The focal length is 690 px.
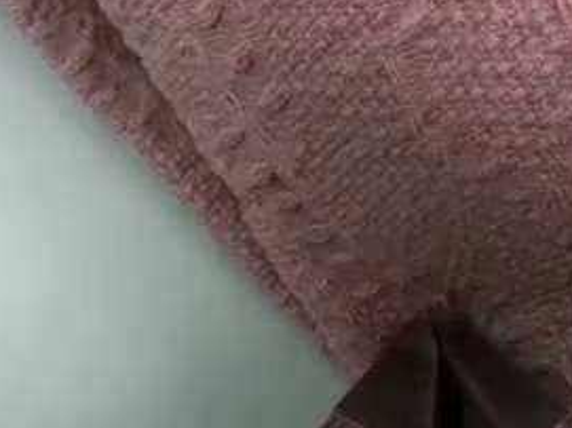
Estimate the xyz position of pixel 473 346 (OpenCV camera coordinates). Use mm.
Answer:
(26, 19, 92)

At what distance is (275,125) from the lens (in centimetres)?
10.4

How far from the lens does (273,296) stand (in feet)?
0.378

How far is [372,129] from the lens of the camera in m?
0.100

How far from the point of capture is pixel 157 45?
0.342 ft

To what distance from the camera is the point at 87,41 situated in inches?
4.38

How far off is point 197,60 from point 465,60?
0.039 metres

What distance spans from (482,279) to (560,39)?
38mm

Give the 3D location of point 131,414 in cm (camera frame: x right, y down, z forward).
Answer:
(-2.4, 3.1, 10.9)

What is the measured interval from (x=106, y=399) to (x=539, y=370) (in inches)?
2.67

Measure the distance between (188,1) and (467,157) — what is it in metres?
0.046

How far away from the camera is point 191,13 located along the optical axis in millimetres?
101

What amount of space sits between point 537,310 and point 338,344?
1.29 inches

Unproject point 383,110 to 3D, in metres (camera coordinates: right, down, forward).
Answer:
(0.014, -0.015, 0.099)

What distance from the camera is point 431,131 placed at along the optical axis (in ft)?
0.322

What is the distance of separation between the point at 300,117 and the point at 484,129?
0.027 metres

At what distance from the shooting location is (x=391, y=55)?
9.7 centimetres

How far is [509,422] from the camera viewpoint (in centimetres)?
6.9
